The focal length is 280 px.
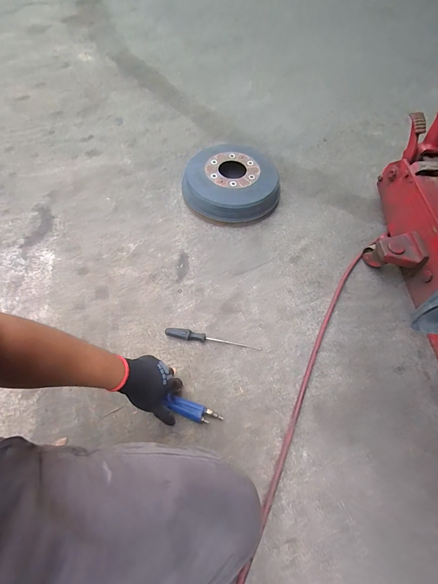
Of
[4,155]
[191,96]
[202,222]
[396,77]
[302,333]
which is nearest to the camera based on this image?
[302,333]

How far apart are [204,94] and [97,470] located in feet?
4.753

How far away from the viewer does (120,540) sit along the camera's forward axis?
0.314m

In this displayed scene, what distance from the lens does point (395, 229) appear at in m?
0.849

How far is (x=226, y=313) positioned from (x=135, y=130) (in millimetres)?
910

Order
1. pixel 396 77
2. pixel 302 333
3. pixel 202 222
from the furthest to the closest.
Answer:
pixel 396 77, pixel 202 222, pixel 302 333

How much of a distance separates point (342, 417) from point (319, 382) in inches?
3.33

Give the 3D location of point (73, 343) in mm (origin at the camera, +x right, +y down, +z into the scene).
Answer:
(-207, 73, 405)

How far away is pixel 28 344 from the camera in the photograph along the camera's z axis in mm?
347

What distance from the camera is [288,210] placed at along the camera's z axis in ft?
3.154

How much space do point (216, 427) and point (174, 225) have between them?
608 mm

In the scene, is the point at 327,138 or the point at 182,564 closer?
the point at 182,564

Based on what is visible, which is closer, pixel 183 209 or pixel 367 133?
pixel 183 209

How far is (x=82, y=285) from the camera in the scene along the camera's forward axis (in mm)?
801

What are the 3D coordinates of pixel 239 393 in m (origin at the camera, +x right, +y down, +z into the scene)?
(0.048, 0.237, 0.667)

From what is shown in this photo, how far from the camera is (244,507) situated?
1.302ft

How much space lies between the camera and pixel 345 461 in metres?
0.602

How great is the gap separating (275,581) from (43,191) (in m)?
1.221

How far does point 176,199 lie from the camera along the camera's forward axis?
979 mm

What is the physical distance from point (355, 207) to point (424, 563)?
0.905m

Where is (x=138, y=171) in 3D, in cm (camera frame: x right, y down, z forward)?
(-29.6, -44.2, 104.7)

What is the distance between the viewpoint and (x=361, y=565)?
1.708 feet

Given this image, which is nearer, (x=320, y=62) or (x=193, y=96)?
(x=193, y=96)
